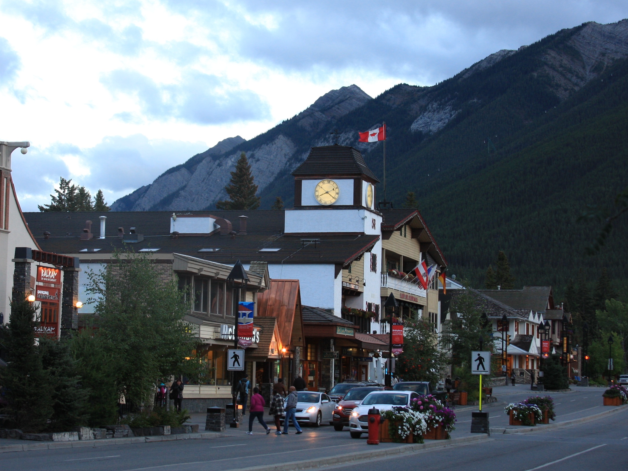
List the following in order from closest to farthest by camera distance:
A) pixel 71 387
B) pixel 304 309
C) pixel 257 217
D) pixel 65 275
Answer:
pixel 71 387
pixel 65 275
pixel 304 309
pixel 257 217

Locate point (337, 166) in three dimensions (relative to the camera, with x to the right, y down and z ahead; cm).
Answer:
(162, -485, 6617)

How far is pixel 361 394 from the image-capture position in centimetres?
3715

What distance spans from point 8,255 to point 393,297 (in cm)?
1913

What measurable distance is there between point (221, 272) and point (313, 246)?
56.0 ft

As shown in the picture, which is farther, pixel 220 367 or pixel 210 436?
pixel 220 367

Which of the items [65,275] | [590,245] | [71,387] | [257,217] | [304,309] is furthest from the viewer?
[257,217]

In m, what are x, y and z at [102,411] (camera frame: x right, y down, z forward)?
(-6.20, 5.17, 27.33)

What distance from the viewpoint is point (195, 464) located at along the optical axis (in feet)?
59.9

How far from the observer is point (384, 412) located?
2660cm

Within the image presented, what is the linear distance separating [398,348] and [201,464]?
3381 centimetres

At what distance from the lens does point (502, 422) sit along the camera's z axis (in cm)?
3984

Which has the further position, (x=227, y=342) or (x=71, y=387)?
(x=227, y=342)

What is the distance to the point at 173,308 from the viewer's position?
30.7 metres

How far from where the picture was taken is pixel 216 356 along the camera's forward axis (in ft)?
148

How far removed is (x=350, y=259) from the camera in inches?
2362

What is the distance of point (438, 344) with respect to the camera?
60.8m

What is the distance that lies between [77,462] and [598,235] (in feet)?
46.3

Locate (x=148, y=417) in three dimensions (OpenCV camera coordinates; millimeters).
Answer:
(-5119, 5648, 28955)

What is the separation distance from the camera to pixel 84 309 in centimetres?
4545

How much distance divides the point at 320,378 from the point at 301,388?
579 inches

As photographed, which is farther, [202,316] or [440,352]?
[440,352]

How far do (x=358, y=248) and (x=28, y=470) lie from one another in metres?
46.0
